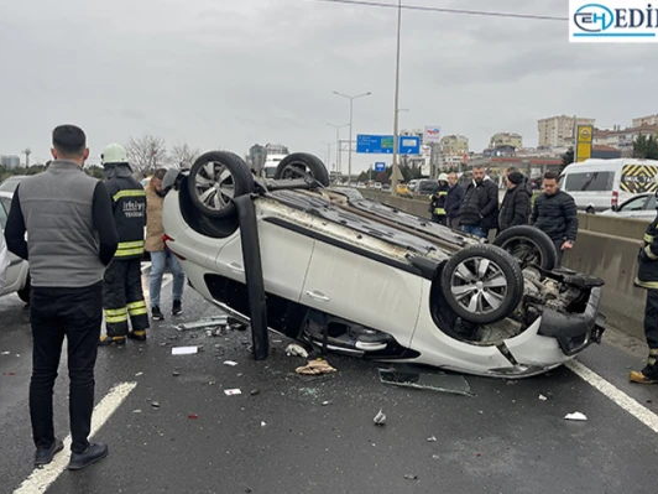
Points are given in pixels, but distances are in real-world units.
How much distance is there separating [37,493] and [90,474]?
0.27m

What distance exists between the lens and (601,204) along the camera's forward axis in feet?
55.1

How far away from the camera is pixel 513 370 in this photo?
4.47 meters

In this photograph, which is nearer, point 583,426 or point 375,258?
point 583,426

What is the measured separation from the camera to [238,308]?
525 cm

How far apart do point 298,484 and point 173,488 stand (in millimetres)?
635

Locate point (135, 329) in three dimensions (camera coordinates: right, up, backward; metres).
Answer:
(-1.87, -0.80, -5.78)

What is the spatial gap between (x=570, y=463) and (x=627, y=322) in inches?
134

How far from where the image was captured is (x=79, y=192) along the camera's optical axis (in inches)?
127

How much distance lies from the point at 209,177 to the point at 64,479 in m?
2.72

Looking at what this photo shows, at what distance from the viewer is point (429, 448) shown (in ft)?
11.4

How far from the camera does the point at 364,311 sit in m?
4.61

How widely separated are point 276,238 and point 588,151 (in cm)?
2938

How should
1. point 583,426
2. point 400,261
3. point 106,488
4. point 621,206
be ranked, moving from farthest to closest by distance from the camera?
point 621,206
point 400,261
point 583,426
point 106,488

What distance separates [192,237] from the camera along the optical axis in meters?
5.27

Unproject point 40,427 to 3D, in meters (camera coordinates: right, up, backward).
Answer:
(-1.59, -1.00, -3.32)

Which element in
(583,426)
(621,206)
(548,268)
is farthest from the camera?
(621,206)

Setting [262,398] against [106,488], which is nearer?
[106,488]

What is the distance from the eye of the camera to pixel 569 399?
168 inches

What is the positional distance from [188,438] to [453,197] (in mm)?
7889

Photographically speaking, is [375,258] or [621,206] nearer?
[375,258]

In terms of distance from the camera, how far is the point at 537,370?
4.47 meters

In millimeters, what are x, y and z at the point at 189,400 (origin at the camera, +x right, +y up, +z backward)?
(-993, -1098, -4254)
